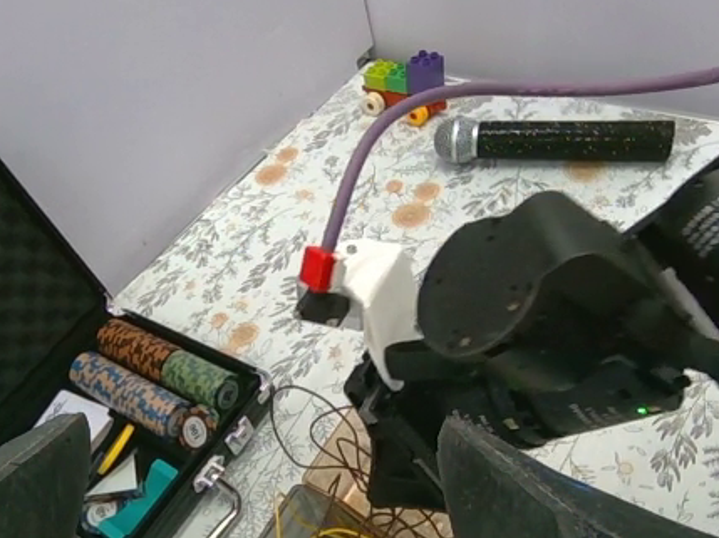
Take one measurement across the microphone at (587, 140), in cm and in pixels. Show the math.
Physical size ≈ 22.8 cm
Endpoints: (434, 140), (672, 140)
Apparent size = 672 - 434 = 238 px
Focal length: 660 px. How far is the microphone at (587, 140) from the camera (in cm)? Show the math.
Distance from the camera = focal length * physical size / apparent size = 660 * 22.8 / 238 = 63.2 cm
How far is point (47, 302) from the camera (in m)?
0.65
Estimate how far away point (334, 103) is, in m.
0.88
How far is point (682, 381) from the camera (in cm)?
27.5
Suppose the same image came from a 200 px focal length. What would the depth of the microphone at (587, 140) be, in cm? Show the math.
Distance from the camera = focal length * physical size / apparent size = 200 * 22.8 / 238 = 19.2 cm
